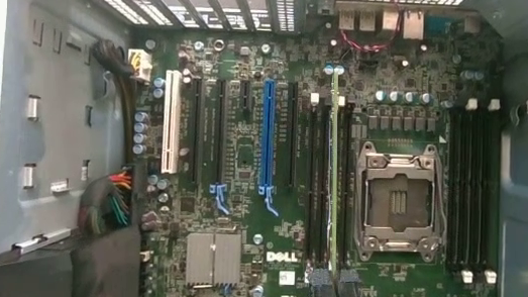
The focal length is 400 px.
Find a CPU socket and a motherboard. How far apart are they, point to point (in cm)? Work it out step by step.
CPU socket: at (400, 212), depth ≈ 34.8 cm
Motherboard: at (304, 155), depth ≈ 35.0 cm
Gap across the image ≈ 9.8 cm
Depth gap = 35.0 - 34.8 = 0.2 cm
Total distance = sqrt(gap across the image^2 + depth gap^2) = sqrt(9.8^2 + 0.2^2) = 9.8 cm
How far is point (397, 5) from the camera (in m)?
0.323
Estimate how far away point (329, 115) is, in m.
0.342
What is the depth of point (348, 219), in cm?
34.7
